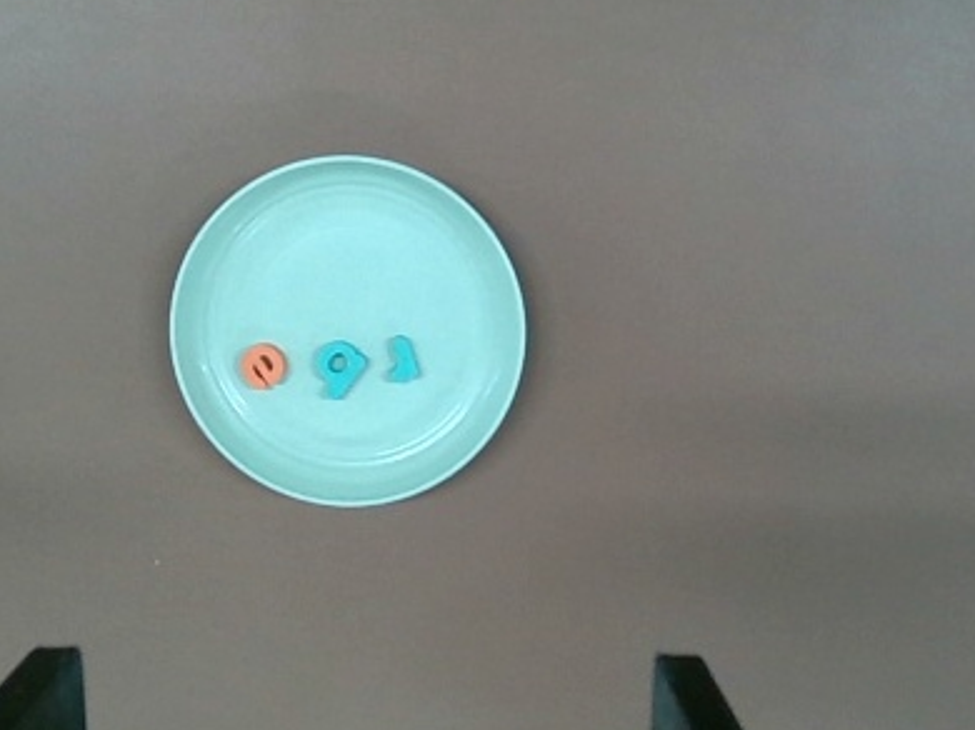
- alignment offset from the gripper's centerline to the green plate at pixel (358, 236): Left 0.032 metres; up 0.064 metres.
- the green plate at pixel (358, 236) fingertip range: 0.405 metres.
